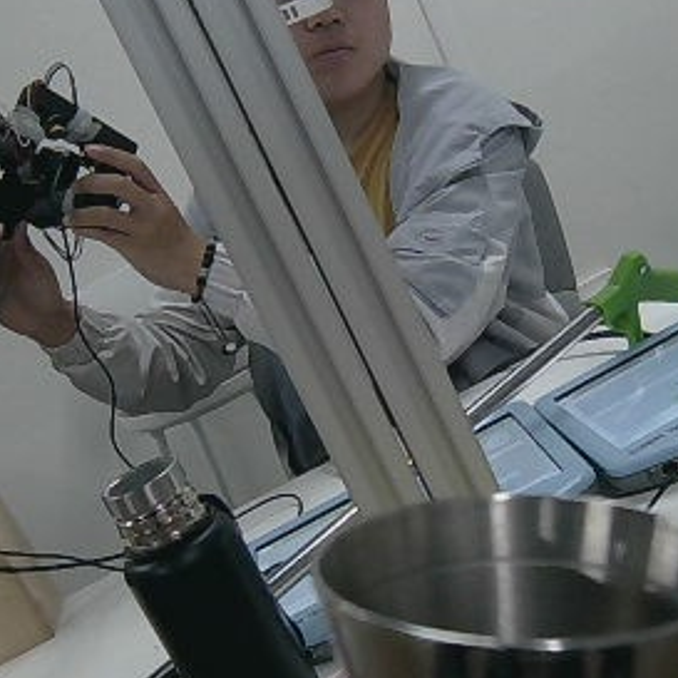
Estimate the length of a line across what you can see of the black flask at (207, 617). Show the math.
Actual size ~ 6.6 cm
Edge pixels: (163, 642), (265, 585)
Apparent size = sqrt((265 - 163)**2 + (642 - 585)**2) = 117 px
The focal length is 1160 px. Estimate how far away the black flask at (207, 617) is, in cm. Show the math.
Depth = focal length * actual size / apparent size = 1160 * 6.6 / 117 = 65.4 cm
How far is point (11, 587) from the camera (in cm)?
111.1
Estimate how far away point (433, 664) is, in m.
0.115
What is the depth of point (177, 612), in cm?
66.3
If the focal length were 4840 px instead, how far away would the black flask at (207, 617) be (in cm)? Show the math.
Depth = focal length * actual size / apparent size = 4840 * 6.6 / 117 = 273.0 cm
